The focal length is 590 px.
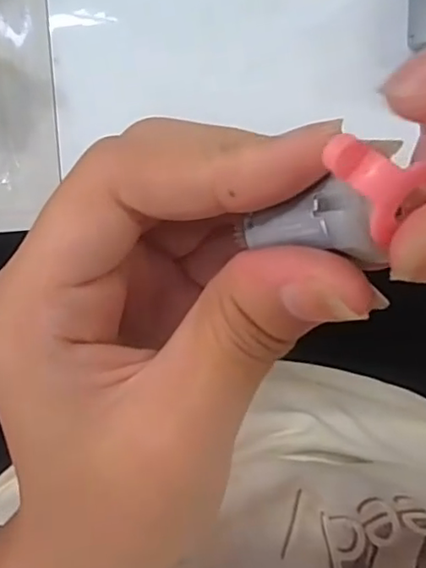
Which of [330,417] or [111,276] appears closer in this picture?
[111,276]

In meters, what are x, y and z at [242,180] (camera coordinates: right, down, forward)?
(0.005, -0.019, 0.106)

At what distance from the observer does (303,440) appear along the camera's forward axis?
318 mm

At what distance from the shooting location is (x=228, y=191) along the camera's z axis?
4.17 inches

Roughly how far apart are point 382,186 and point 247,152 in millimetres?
23

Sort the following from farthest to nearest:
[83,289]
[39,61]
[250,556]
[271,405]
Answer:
[271,405], [250,556], [39,61], [83,289]

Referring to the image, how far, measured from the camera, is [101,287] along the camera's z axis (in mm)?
119

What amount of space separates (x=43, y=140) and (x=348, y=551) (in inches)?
7.84

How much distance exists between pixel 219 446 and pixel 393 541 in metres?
0.16

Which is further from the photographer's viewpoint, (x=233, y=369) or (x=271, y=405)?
(x=271, y=405)

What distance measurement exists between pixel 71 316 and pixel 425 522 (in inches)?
7.80

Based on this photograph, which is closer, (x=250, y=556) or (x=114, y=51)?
(x=114, y=51)

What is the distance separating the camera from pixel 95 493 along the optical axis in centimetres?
12.3

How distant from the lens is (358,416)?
1.117 ft

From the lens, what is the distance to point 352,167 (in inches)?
3.89

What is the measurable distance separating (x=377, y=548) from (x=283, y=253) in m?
0.19

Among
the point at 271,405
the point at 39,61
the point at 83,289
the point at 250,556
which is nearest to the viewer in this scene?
the point at 83,289

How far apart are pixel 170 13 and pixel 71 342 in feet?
0.36

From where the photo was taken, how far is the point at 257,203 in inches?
4.27

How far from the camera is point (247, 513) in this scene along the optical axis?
271mm

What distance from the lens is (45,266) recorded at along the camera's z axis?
11.1 centimetres

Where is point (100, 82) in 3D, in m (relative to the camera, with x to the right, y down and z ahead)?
(-0.035, -0.063, 0.174)

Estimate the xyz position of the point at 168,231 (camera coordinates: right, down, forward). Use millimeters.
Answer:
(-11, -13, 142)
